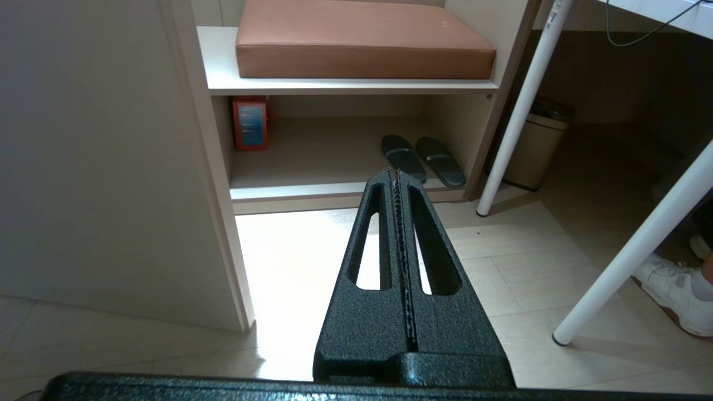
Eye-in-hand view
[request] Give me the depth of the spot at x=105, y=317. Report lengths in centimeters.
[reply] Approximately 84.8 centimeters.
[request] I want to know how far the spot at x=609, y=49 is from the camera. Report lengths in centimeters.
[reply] The camera is 149.7 centimeters from the spot at x=609, y=49.
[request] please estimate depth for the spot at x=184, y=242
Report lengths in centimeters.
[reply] Roughly 64.7 centimeters from the viewpoint.
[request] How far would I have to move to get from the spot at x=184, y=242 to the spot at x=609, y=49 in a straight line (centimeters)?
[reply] ~180.2 centimeters
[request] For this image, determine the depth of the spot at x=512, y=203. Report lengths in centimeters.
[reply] Its depth is about 126.5 centimeters.
